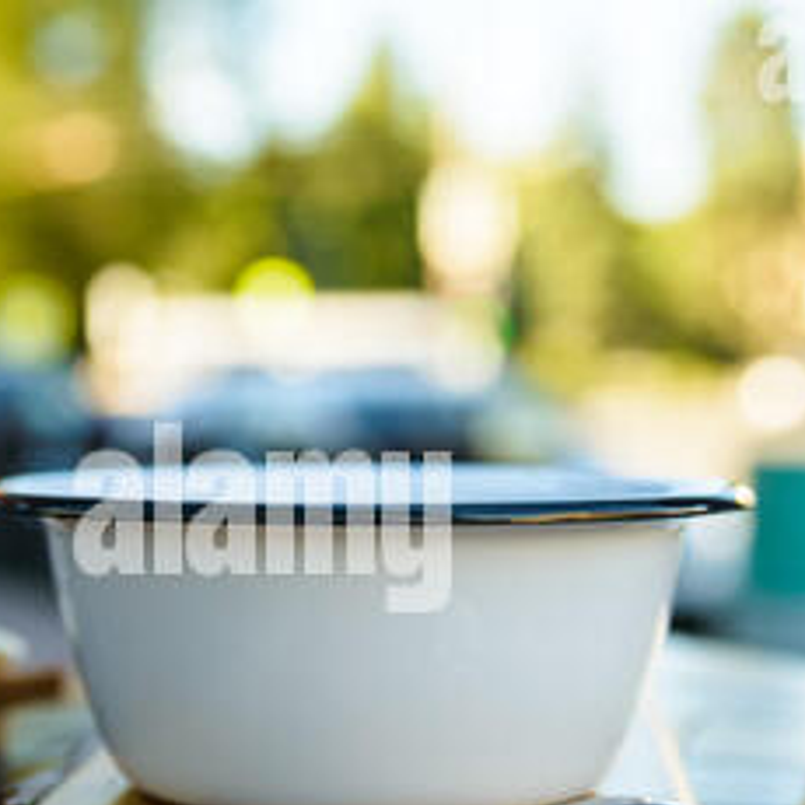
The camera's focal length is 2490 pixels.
how far apart the blue rim of bowl at (351, 512) and the white enamel bowl at (372, 666)
(in metres) Answer: about 0.038 meters
